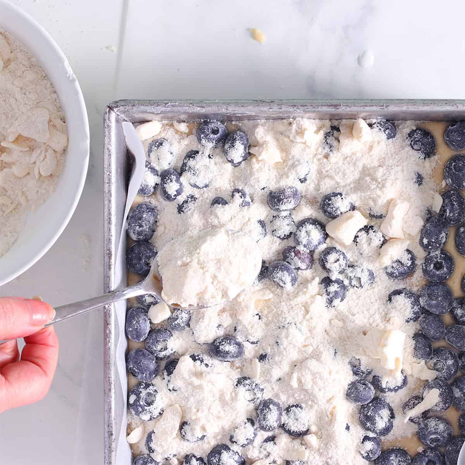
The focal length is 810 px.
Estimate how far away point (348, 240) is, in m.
0.34
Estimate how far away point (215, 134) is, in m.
0.35
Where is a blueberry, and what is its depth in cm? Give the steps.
Location: (145, 402)
Opposite edges: (135, 384), (155, 418)
Span in pixels = sqrt((155 - 135)**2 + (418 - 384)**2) = 39 px
True span ~ 1.7 cm
Distance from the camera = focal length * true span / span in pixels = 810 * 1.7 / 39 = 35.3 cm
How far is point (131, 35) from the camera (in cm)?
37.6
